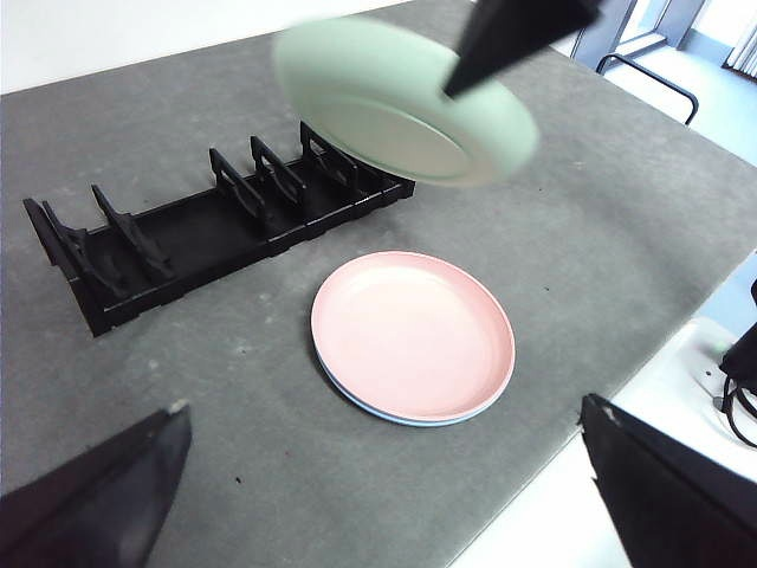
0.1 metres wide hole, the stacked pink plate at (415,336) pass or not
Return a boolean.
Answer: false
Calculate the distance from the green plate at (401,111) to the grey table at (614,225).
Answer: 0.470 metres
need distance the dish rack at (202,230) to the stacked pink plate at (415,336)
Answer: 0.267 metres
